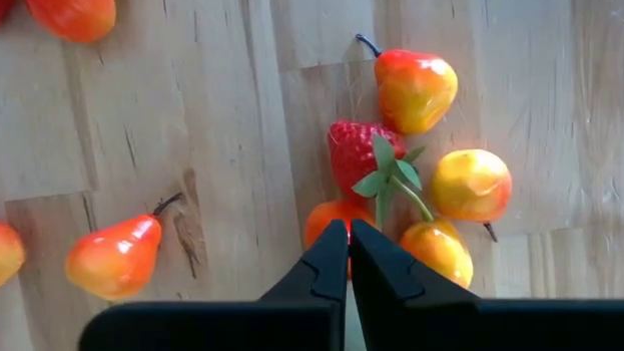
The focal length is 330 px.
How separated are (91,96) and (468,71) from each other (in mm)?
168

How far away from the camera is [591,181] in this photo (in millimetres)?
145

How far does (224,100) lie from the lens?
146mm

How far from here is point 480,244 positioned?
0.486 ft

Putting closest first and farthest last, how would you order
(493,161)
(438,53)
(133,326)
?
(133,326) → (493,161) → (438,53)

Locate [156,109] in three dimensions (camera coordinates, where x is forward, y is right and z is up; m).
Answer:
(0.146, -0.069, 0.029)

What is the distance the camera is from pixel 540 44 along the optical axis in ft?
0.461

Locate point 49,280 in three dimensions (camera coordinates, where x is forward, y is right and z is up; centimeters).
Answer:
(15.4, -12.3, -4.9)

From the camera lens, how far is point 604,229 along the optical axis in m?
0.147

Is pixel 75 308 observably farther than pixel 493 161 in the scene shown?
Yes

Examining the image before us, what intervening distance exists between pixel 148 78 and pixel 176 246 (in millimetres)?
76

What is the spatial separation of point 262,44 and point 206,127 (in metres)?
0.044

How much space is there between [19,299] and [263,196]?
125mm

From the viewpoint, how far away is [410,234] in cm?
13.2

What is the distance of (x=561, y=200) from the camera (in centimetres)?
14.6

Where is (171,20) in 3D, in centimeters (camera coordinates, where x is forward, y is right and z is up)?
(14.3, -6.2, 6.8)

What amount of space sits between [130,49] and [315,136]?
90 mm

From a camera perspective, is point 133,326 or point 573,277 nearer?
point 133,326

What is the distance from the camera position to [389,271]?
69mm

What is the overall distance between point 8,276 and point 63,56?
3.79 inches

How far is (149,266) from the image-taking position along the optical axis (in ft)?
0.457

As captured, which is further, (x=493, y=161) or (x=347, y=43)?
(x=347, y=43)

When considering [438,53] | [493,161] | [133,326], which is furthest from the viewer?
[438,53]
